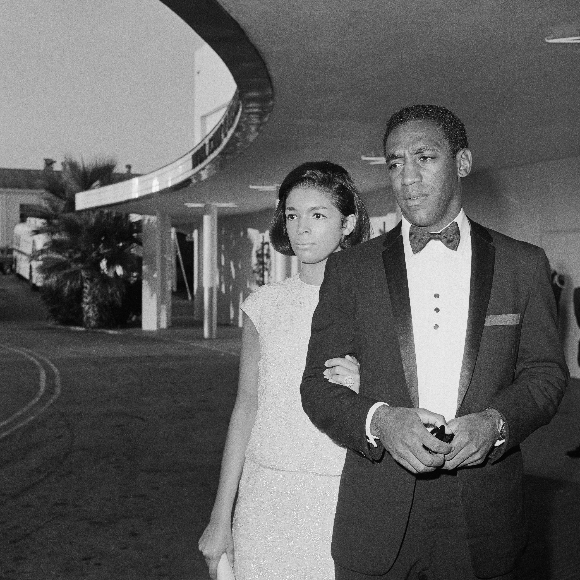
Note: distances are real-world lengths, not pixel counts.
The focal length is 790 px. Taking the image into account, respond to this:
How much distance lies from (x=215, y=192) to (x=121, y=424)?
9.02 m

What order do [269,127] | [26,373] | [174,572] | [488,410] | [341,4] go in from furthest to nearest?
[26,373] → [269,127] → [341,4] → [174,572] → [488,410]

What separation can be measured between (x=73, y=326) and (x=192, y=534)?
67.7 feet

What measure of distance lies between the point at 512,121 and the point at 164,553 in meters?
6.64

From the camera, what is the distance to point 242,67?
712cm

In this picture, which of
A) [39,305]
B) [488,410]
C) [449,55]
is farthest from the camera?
[39,305]

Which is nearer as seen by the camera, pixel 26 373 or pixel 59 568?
pixel 59 568

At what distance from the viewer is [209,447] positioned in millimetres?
7842

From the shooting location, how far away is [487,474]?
1.80m

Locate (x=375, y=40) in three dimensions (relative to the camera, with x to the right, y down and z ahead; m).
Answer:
(0.68, -1.98, 6.28)

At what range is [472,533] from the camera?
1.75 metres

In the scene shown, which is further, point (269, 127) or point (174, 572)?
point (269, 127)

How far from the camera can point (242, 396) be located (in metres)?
2.45

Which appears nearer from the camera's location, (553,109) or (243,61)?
(243,61)

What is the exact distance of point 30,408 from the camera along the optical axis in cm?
1004

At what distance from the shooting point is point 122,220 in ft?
75.8

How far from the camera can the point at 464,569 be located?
175 cm

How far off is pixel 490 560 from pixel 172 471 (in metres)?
5.40

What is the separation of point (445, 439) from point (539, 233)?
37.6 ft

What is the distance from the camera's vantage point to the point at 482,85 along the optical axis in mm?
7697

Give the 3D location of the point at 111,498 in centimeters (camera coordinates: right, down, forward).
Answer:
(-138, 161, 602)

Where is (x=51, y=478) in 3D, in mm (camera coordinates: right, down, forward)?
(-2015, 1592, 6597)

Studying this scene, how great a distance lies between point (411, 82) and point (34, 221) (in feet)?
137
